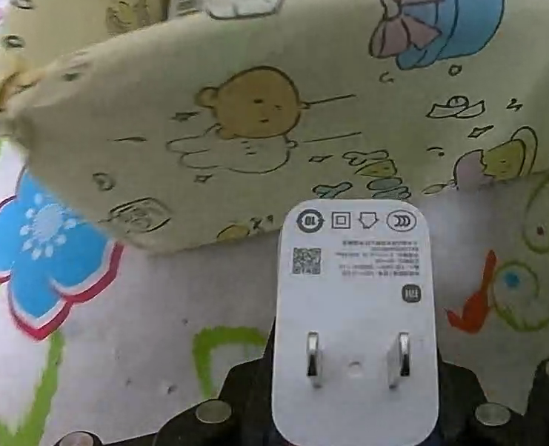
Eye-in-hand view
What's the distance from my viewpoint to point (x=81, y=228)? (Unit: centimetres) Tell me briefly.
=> Approximately 18.2 cm.
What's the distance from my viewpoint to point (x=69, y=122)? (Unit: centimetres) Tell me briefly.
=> Approximately 8.6 cm.
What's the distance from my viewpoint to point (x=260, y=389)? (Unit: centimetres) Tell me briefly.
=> Approximately 8.9 cm.
